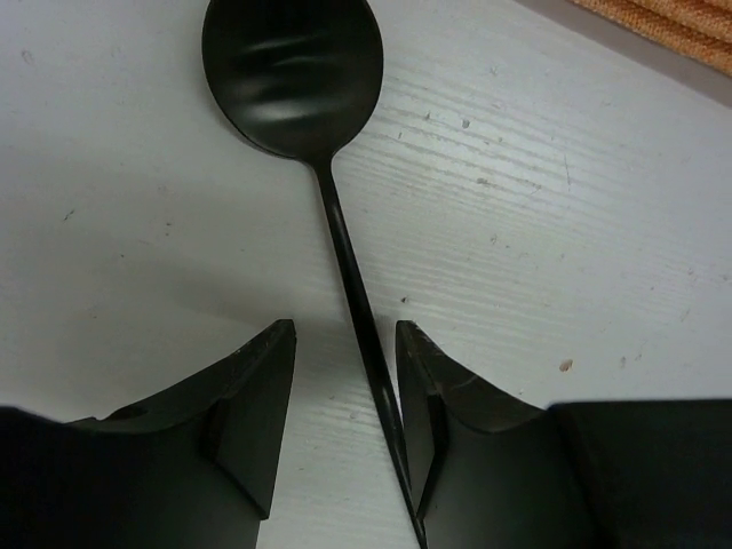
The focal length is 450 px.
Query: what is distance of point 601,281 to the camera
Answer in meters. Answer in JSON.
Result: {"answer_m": 0.167}
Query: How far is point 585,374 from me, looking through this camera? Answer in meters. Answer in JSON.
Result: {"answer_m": 0.173}
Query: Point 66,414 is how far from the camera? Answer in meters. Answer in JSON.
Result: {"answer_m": 0.146}
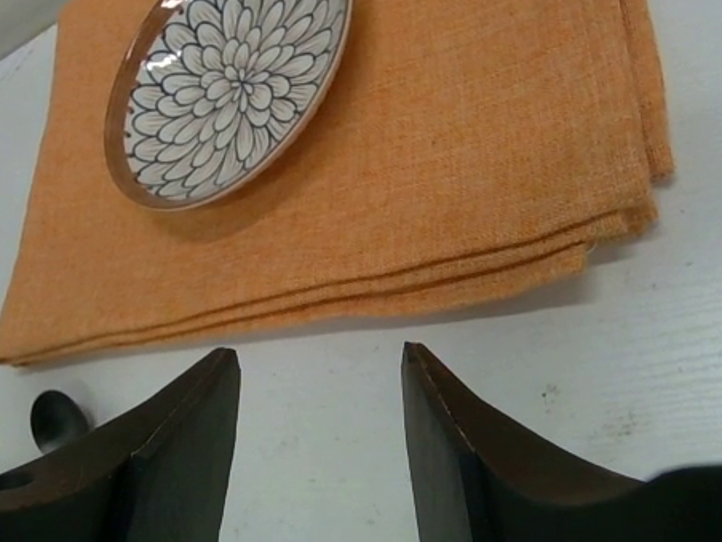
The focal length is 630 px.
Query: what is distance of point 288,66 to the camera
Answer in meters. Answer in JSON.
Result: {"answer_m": 0.391}
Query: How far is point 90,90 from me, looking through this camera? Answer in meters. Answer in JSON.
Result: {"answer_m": 0.517}
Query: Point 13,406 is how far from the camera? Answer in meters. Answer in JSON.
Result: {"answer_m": 0.462}
